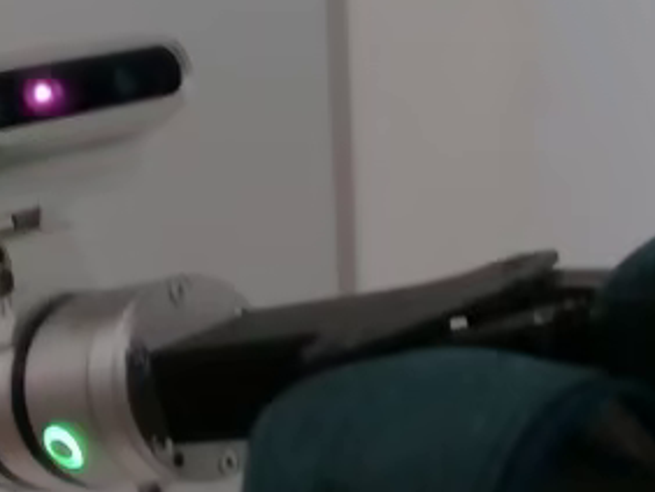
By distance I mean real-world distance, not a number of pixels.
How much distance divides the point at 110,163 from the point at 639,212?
0.560 metres

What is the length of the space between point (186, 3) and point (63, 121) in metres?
1.037

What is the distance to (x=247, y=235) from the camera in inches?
57.95

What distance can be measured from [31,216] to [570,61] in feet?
2.116

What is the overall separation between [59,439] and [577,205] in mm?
673

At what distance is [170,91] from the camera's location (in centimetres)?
44.8

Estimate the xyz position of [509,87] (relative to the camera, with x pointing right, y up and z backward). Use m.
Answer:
(0.141, 0.124, -1.102)

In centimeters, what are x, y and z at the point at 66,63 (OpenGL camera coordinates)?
(-8.0, 5.6, -42.5)

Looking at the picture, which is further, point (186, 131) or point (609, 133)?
point (186, 131)

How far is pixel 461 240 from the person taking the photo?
1214 mm

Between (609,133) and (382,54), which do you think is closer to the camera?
(609,133)

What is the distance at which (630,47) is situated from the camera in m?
0.934

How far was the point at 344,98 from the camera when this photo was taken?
1462mm

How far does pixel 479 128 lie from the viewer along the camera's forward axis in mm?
1165

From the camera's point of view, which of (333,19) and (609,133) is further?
(333,19)

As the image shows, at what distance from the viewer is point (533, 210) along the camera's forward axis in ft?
3.558

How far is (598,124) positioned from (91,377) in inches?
25.78

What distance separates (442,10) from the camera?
1219 mm

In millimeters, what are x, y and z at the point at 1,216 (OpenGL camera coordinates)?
(-101, 9, -428)

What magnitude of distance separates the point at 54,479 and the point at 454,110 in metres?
0.841

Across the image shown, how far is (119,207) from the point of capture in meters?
1.436
